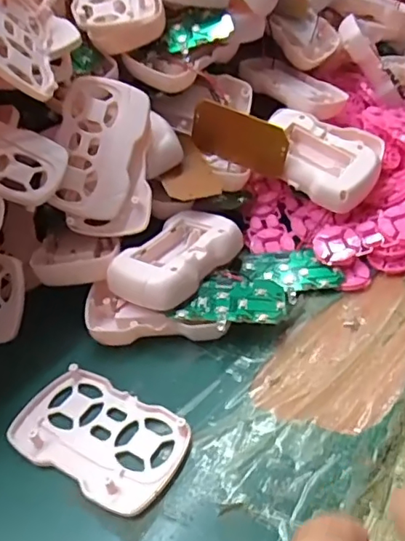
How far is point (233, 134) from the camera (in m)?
0.368
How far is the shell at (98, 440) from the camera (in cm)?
26.8
